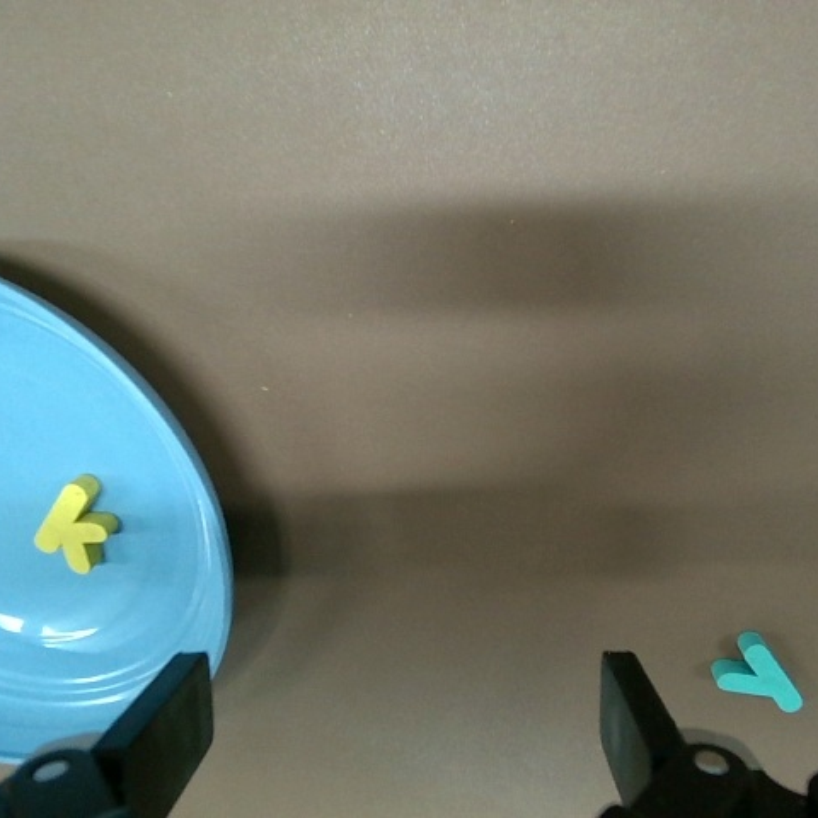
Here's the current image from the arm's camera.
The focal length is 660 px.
[INFO] required fingertip move to reach the blue plate seen at x=0, y=684: Left 16.9cm / down 5.3cm / forward 9.2cm
